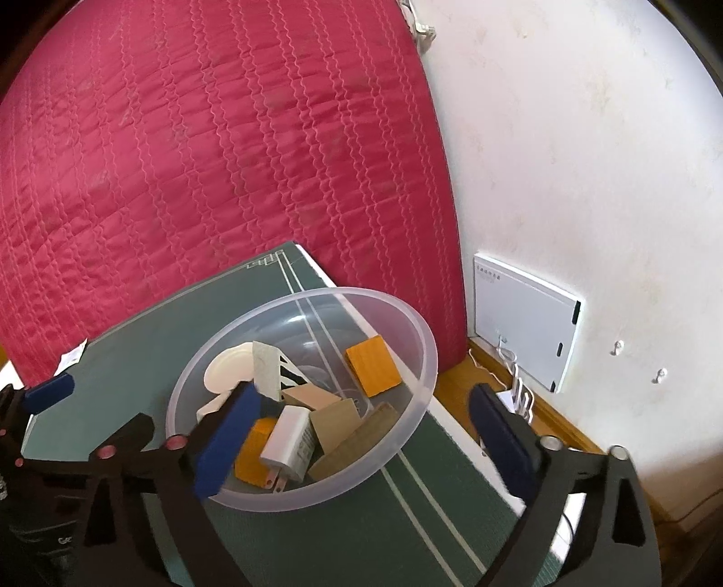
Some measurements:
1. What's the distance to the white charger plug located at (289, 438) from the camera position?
Estimated at 15.0 centimeters.
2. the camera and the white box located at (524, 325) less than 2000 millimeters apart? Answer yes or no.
yes
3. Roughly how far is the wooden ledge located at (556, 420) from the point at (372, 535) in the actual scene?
88.2 centimeters or so.
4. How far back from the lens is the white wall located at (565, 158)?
It's 40.7 centimeters away.
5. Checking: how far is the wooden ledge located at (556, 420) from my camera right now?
68.7 centimeters from the camera.
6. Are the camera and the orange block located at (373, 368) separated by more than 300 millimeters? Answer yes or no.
no
